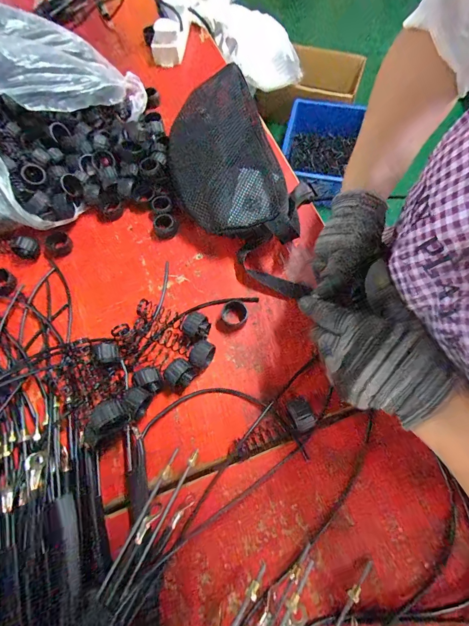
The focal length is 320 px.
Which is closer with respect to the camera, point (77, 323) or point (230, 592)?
point (230, 592)

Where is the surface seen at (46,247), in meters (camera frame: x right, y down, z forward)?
(-0.256, -0.090, 0.432)

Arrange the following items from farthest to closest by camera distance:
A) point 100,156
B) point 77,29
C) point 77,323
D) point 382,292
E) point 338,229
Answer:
point 77,29
point 100,156
point 77,323
point 338,229
point 382,292

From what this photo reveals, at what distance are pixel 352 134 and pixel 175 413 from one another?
1.58 metres

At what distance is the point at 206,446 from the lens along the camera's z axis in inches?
13.20

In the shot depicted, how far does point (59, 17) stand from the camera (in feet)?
2.11

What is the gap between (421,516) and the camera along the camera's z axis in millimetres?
302

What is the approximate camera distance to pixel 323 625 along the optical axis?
0.26m

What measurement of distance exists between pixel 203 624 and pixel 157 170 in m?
0.51

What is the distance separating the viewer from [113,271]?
0.43 meters

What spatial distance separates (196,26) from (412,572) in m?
0.91

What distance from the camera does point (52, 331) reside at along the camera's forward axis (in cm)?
38.5

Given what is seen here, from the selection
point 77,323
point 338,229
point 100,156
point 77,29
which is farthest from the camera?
point 77,29

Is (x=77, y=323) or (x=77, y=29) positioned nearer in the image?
(x=77, y=323)

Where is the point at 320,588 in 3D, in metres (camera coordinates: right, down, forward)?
(0.076, 0.244, 0.280)

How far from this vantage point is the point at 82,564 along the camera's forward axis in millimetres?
273

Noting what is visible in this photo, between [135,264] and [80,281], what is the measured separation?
0.07 meters

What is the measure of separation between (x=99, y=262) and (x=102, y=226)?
0.06m

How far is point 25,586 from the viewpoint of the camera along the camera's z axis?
262 millimetres

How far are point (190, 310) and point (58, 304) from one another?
0.17 meters

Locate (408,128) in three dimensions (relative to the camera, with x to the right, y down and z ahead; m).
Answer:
(0.175, -0.186, 0.318)

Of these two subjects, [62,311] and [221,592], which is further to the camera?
[62,311]

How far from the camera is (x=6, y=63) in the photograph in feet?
1.36
